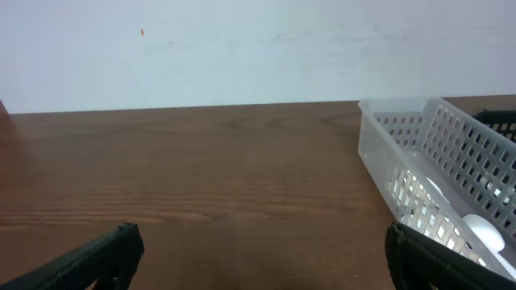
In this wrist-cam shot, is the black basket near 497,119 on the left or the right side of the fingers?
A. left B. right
B. right
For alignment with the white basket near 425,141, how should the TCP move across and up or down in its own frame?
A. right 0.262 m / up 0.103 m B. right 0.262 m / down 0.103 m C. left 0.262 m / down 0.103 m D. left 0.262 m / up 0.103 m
B. right 0.262 m / down 0.103 m
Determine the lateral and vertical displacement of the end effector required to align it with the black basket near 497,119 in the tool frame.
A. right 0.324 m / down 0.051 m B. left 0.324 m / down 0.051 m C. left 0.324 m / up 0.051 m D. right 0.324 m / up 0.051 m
A. right 0.324 m / down 0.051 m
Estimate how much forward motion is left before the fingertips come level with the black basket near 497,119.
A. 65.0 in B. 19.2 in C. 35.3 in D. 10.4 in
D. 10.4 in
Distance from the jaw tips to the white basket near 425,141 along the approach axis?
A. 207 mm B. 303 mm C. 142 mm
B. 303 mm
